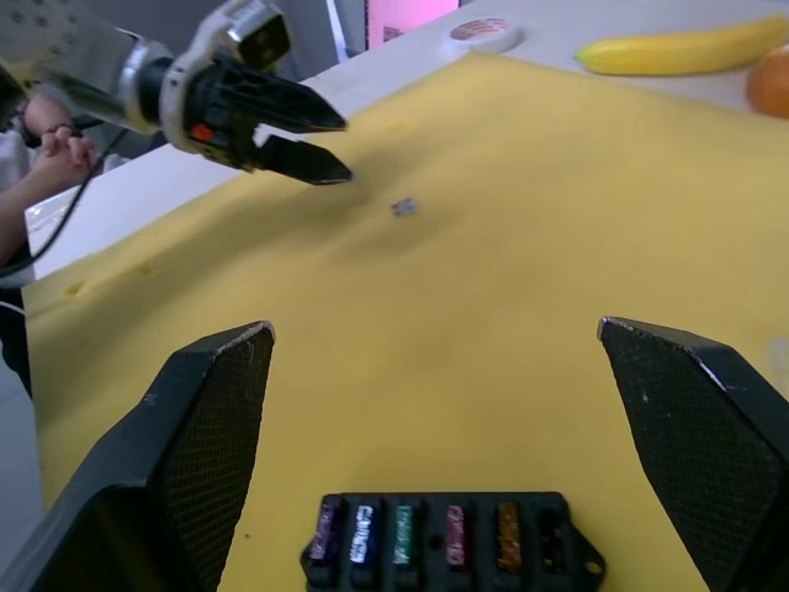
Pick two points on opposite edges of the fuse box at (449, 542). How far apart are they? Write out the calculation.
Real span ≈ 9.7 cm
Edges: (311, 542), (587, 542)
Span in the image = 587 − 311 = 276 px
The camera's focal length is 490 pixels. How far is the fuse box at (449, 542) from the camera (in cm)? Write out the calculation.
Distance = focal length × real span ÷ span in the image = 490 × 9.7 ÷ 276 = 17.2 cm
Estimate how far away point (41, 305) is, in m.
0.371
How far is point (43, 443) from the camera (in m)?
0.271
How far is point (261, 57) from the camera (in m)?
0.341
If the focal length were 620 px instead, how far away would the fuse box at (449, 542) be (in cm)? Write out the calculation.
Distance = focal length × real span ÷ span in the image = 620 × 9.7 ÷ 276 = 21.8 cm
